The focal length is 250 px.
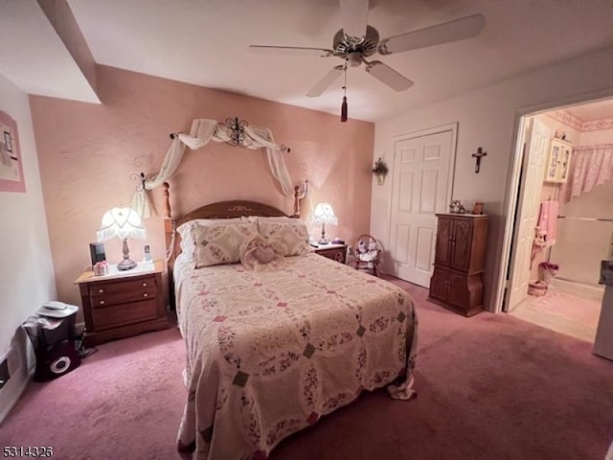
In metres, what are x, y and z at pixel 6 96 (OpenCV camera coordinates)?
(-2.25, -1.00, 1.91)

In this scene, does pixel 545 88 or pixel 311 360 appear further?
pixel 545 88

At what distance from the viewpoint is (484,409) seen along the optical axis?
171cm

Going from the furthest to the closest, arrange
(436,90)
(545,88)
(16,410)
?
(436,90)
(545,88)
(16,410)

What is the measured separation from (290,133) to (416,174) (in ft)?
6.46

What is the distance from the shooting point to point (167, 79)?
2771mm

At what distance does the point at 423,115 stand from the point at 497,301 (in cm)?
263

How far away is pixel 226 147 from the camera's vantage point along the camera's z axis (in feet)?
10.3

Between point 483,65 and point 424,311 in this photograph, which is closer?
point 483,65

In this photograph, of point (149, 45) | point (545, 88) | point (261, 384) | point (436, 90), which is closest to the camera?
point (261, 384)

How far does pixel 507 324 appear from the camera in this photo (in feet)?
9.26

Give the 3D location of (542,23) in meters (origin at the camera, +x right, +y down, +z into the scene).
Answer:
(1.67, -1.46, 1.80)

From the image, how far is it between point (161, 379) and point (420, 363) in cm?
209

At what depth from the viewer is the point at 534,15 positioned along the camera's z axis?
1719mm

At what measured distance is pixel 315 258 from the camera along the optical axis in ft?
9.07

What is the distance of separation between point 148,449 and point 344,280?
1.58 metres

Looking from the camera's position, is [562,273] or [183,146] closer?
[183,146]

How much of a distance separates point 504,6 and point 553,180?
2.89 meters

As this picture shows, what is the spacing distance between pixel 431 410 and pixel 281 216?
8.53ft

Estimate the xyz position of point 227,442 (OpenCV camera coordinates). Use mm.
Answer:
(-367, 985, 1184)

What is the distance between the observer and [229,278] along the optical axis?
2123 mm

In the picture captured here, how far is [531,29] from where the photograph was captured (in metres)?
1.87

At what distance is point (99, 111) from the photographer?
2512mm
